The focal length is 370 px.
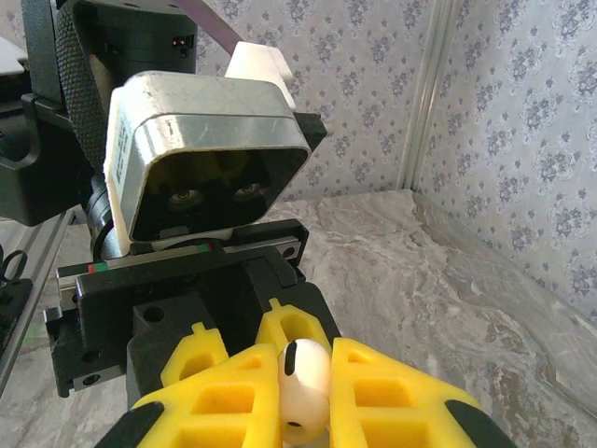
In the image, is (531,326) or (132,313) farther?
(531,326)

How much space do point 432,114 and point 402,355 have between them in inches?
22.10

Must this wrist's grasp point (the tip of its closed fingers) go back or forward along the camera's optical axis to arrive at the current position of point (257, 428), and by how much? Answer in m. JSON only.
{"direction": "back", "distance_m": 0.037}

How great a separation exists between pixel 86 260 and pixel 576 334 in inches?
27.58

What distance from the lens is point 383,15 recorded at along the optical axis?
67.3 cm

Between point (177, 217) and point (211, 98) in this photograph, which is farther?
point (177, 217)

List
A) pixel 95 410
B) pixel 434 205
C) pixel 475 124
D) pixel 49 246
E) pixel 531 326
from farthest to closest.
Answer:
pixel 434 205 > pixel 475 124 > pixel 49 246 > pixel 531 326 > pixel 95 410

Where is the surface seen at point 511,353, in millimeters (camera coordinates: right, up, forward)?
(257, -158, 439)

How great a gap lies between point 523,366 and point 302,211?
0.439m

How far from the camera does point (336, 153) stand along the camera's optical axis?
0.796m

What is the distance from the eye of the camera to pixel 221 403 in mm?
72

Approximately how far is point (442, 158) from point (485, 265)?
28.1 cm

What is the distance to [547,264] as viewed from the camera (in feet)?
1.853

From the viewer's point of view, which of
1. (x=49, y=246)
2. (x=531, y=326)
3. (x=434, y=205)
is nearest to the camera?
(x=531, y=326)

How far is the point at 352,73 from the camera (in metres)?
0.712

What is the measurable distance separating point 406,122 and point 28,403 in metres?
0.789

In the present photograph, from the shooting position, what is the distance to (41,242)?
1.939ft

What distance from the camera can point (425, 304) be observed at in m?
0.506

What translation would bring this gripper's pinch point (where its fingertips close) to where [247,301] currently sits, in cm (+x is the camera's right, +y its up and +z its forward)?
(-2.0, 0.8, 3.6)

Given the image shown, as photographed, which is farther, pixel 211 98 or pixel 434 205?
pixel 434 205

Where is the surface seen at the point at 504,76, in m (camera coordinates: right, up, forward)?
(0.344, 0.249, 0.609)

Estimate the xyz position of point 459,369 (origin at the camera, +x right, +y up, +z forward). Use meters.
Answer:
(0.183, -0.167, 0.415)

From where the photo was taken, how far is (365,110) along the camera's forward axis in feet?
2.505

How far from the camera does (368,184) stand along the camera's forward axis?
86.5cm

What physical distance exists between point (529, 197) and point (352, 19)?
43.7 centimetres

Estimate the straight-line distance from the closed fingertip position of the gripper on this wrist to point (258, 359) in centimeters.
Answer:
1.6

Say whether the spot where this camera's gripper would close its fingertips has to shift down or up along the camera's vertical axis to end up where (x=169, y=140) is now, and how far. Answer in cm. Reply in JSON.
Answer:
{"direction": "up", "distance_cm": 5.3}
